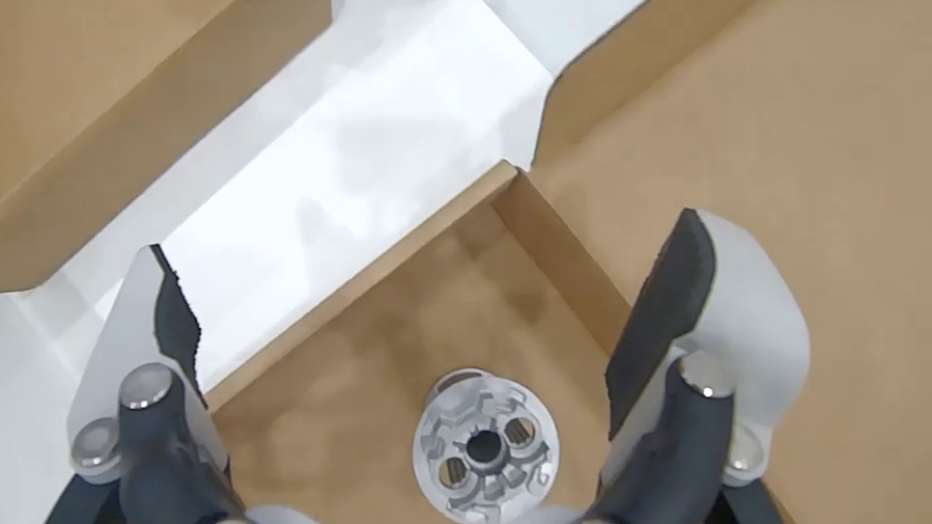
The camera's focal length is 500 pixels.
[request] how wide is the metal hub at <486, 440>, more than 44 millimetres? Write 1 for yes and 0 for no.
[reply] 1
[request] Give the depth of the metal hub at <486, 440> relative to the camera. A rough figure will do. Write numbers in words.
[reply] One hundred ninety-four millimetres.
